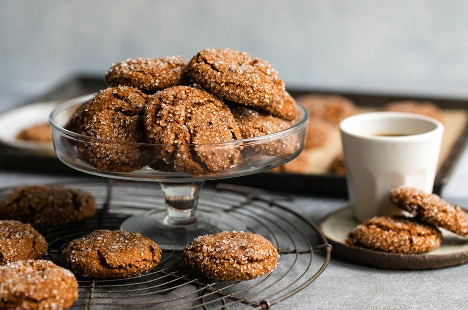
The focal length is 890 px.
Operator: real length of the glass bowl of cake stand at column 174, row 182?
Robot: Around 16.5 centimetres.
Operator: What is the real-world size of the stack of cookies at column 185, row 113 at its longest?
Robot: Around 15.0 centimetres.
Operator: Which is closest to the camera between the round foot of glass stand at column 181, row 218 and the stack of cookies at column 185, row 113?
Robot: The stack of cookies.
